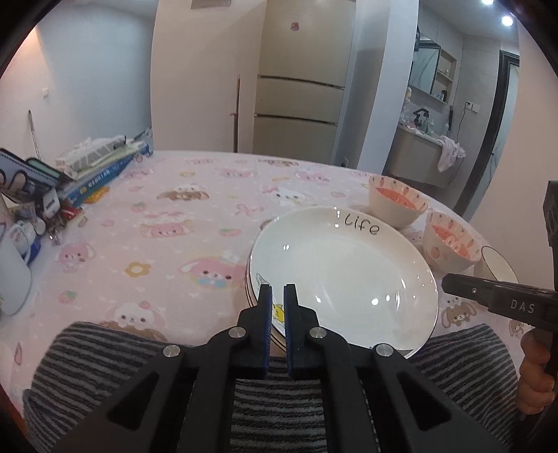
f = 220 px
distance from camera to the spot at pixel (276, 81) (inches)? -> Around 38.7 inches.
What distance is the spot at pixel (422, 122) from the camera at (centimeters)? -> Around 149.5 centimeters.
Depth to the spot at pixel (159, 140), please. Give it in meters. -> Around 1.557 meters.
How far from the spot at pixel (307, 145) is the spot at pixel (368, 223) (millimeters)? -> Around 1137 millimeters.
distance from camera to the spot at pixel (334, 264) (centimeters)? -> Around 23.8 centimeters.
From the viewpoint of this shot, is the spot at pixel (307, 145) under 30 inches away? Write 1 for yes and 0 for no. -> 0
